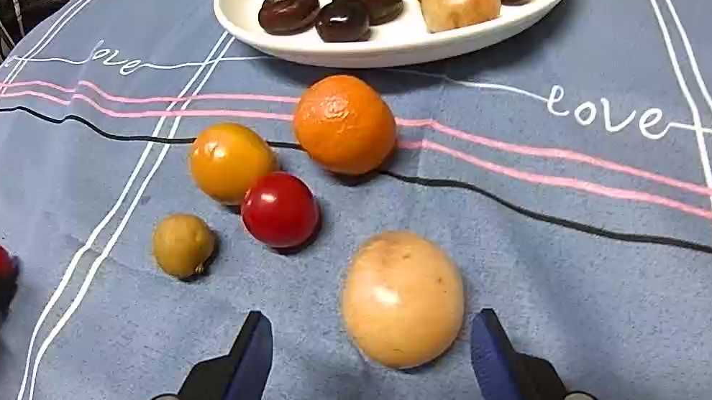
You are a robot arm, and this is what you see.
Vertical direction of the white plate seen at (400, 42) from the tan round fruit seen at (403, 295) in the frame: up
the tan round fruit seen at (403, 295) is the destination; in depth from the camera, the white plate seen at (400, 42) goes closer
